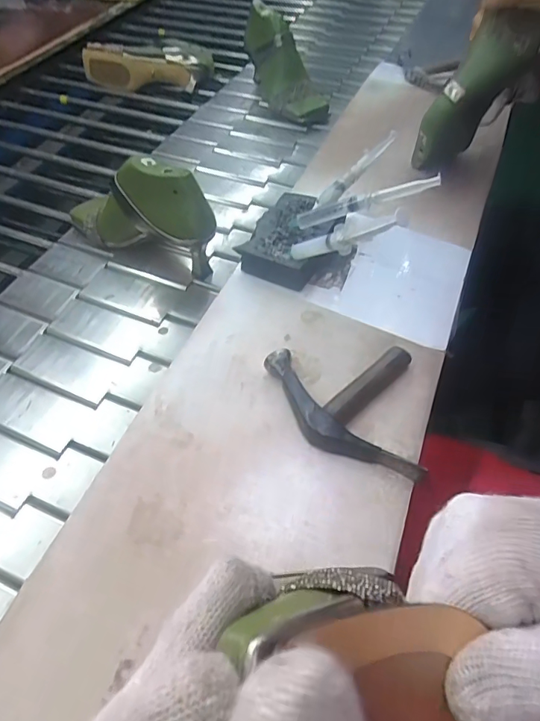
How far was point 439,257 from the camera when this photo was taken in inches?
22.03

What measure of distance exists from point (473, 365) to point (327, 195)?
0.431 metres

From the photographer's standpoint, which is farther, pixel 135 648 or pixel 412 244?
pixel 412 244

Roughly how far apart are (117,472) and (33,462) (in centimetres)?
12.8

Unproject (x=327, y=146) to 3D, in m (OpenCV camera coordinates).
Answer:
(0.092, -0.339, 0.753)

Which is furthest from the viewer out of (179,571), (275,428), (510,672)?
(275,428)

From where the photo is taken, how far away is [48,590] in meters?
0.337

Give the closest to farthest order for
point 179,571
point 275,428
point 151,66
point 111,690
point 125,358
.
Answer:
point 111,690
point 179,571
point 275,428
point 125,358
point 151,66

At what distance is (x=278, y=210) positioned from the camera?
1.832ft

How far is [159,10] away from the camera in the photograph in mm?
1329

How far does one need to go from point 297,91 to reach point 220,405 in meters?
0.715

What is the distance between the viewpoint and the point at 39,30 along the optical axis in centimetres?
116.7

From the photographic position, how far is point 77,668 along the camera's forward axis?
0.313 meters

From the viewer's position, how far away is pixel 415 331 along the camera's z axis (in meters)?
0.497

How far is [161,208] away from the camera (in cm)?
55.8

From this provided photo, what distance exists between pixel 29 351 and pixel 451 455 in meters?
0.521

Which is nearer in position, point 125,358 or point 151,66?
point 125,358

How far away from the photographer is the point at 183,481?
39.5cm

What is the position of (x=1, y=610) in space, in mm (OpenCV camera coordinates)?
(-220, 205, 381)

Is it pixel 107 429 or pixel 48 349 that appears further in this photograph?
pixel 48 349

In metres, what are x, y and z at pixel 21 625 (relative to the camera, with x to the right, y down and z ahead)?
(-0.173, 0.184, 0.324)

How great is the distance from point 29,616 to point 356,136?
757 millimetres

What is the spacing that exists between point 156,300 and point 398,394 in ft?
1.085
